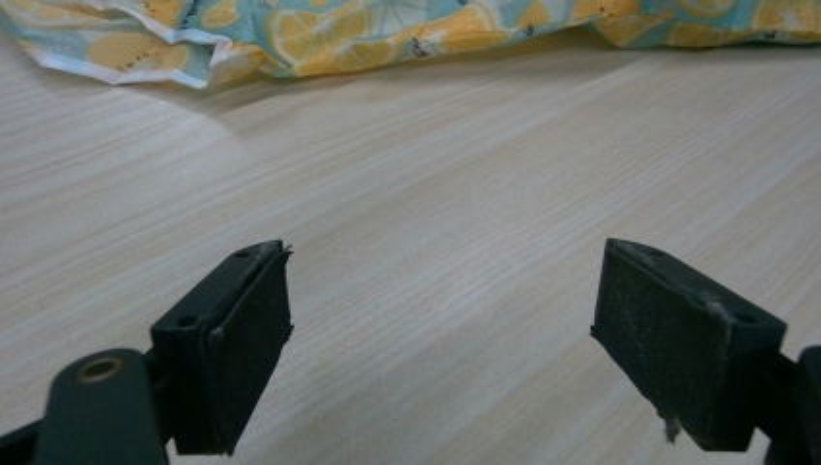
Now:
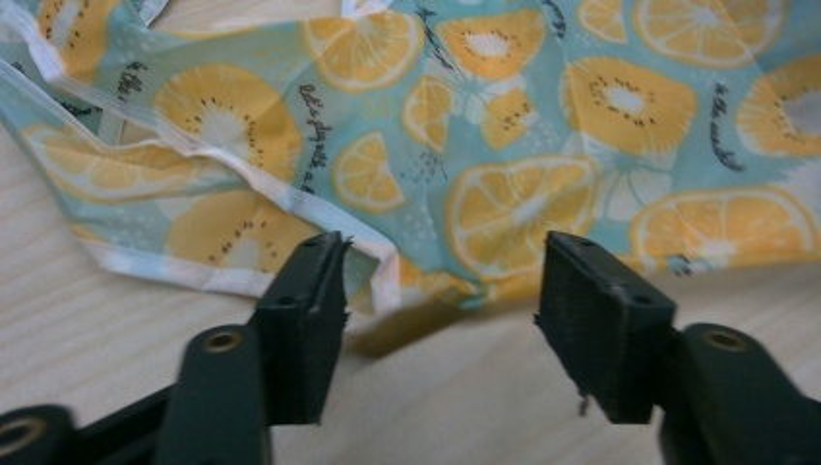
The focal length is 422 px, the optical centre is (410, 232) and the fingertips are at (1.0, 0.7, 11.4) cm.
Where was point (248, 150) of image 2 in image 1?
[144, 8]
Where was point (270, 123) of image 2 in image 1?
out of view
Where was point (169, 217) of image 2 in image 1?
[88, 41]
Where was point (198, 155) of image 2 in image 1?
[108, 9]
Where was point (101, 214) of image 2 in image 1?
[40, 34]
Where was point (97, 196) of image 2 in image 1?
[36, 24]
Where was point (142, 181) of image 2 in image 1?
[68, 17]
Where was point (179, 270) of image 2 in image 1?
[96, 71]
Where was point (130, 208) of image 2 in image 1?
[60, 33]
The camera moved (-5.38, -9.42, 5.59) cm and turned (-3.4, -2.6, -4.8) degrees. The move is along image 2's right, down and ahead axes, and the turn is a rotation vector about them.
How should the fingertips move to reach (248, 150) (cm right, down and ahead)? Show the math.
In image 1: (144, 8)
Lens distortion: small
Corrected for the turn = (144, 8) rotated by (3.4, 2.6, 4.8) degrees = (182, -40)
Parallax in y = -40 - 150 = -190 px
Pixels from centre = -40 - 232 = -272 px
Depth = (focal length * move down - pixels from centre * move ahead) / parallax = (422 * (-9.42) - (-272) * 5.59) / (-190) = (-3975.24 - (-1520.48)) / (-190) = -2454.76 / (-190) = 12.9 cm
Right of the camera = (x - centre x) * depth / focal length = (248 - 410) * 12.9 / 422 = -5.0 cm
Down from the camera = (y - centre y) * depth / focal length = (150 - 232) * 12.9 / 422 = -2.5 cm
From the fingertips = (right, down, depth) - fingertips = (-5.0, -2.5, 12.9) - (1.0, 0.7, 11.4) = (-6.0, -3.2, 1.5) cm
Would closing now pinch that exact spot? no
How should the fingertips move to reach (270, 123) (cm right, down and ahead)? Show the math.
In image 1: out of view, so can't triangulate
Estimated depth: about 13.9 cm
Right of the camera = (x - centre x) * depth / focal length = (270 - 410) * 13.9 / 422 = -4.6 cm
Down from the camera = (y - centre y) * depth / focal length = (123 - 232) * 13.9 / 422 = -3.6 cm
From the fingertips = (right, down, depth) - fingertips = (-4.6, -3.6, 13.9) - (1.0, 0.7, 11.4) = (-5.6, -4.3, 2.5) cm
Would closing now pinch that exact spot? no
